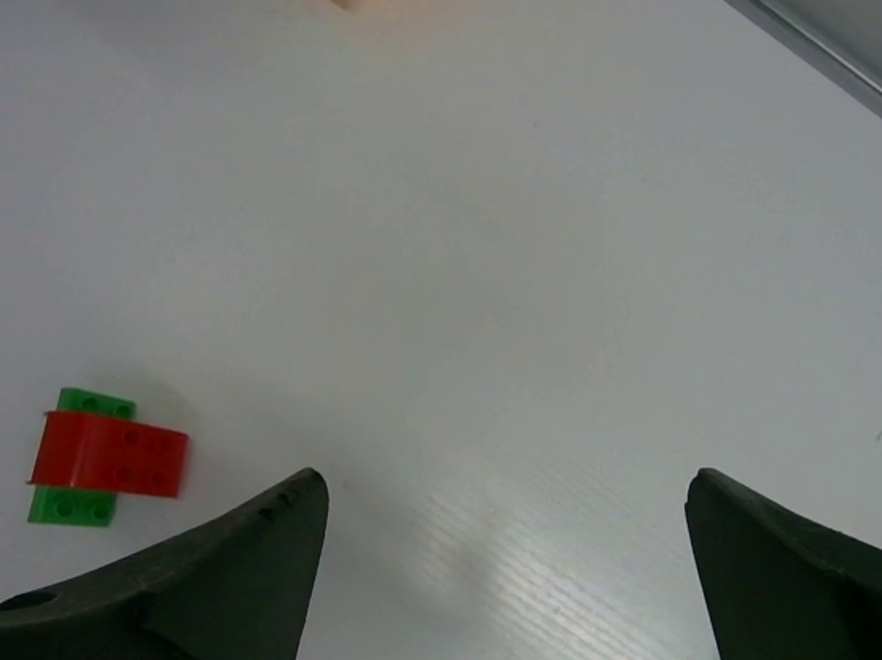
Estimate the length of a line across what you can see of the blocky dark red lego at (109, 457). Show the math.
True size: about 3.1 cm
Endpoints: (106, 489), (114, 417)
Size in the image = sqrt((114 - 106)^2 + (489 - 417)^2) = 72 px
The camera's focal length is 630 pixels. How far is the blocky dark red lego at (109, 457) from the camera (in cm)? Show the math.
Depth = focal length * true size / size in the image = 630 * 3.1 / 72 = 27.1 cm
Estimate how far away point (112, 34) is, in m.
0.366
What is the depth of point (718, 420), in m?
0.374
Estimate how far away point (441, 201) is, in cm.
37.7
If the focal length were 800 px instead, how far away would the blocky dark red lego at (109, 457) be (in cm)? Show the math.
Depth = focal length * true size / size in the image = 800 * 3.1 / 72 = 34.4 cm
